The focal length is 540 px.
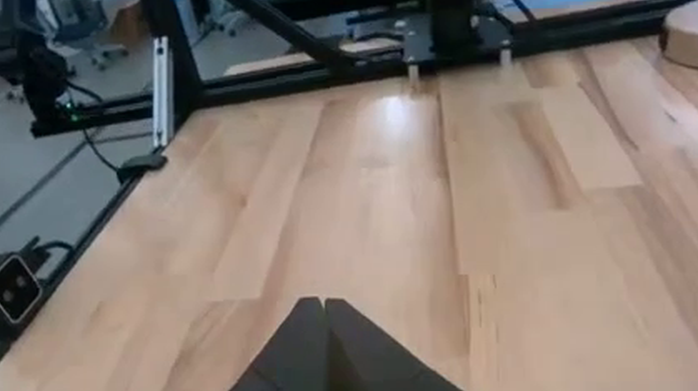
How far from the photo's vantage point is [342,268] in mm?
399

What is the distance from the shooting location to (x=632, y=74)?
596 millimetres

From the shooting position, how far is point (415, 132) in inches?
22.51

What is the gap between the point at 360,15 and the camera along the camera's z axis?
102.1 cm

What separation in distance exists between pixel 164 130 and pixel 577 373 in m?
0.549

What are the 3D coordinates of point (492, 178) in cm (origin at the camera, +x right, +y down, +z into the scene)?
(11.7, -1.3, 47.1)

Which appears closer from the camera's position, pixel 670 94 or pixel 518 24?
pixel 670 94

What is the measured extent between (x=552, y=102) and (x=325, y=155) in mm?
229

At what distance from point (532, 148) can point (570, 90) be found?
12.4 centimetres

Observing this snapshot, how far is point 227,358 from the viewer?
33.8cm

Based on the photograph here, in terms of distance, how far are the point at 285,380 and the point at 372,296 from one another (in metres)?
0.304

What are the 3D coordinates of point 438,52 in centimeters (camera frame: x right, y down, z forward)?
(10.7, -17.5, 69.9)

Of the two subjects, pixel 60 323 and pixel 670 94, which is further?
pixel 670 94

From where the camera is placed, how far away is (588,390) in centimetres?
28.4

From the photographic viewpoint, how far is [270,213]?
0.485 m

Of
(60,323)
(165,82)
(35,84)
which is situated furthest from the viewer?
(35,84)

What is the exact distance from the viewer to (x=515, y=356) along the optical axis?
308 mm

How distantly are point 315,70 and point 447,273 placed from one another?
44.7cm

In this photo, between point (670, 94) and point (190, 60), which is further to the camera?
point (190, 60)

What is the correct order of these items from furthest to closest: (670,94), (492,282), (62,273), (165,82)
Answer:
(165,82) → (670,94) → (62,273) → (492,282)

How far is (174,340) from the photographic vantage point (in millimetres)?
361

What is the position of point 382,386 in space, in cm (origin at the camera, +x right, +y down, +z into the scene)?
(0.4, 2.5, 6.9)

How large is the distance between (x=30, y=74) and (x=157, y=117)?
0.235 m
